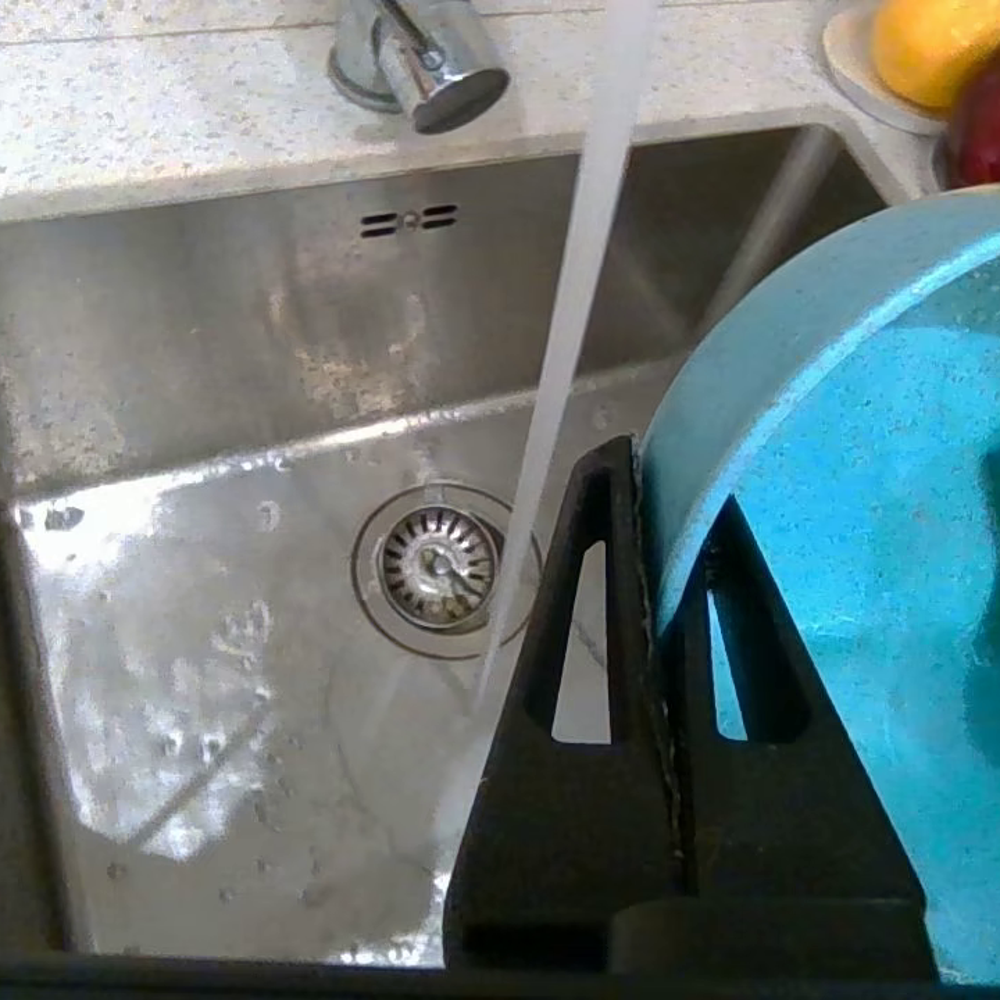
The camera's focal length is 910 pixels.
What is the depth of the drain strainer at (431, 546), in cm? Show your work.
Real span: about 11.0 cm
Edges: (409, 649), (446, 483)
Apparent span = sqrt((446 - 409)^2 + (649 - 483)^2) = 170 px
Depth = focal length * real span / apparent span = 910 * 11.0 / 170 = 58.9 cm
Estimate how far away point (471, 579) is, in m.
0.568
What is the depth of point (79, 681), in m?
0.492
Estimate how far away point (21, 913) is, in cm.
38.6
